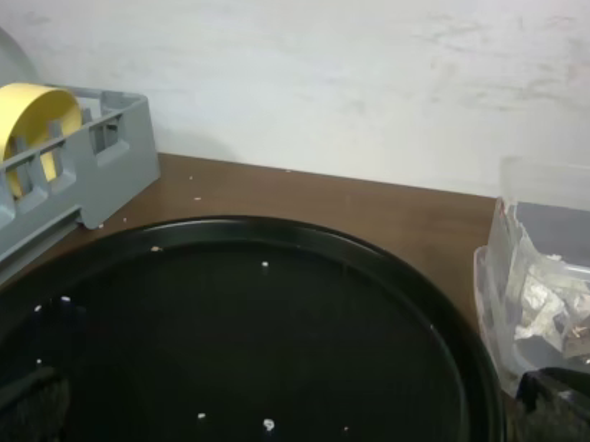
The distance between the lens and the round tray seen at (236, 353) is 33 cm.
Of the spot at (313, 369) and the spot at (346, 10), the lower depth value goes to the spot at (313, 369).
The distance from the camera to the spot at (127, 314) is 36 cm.
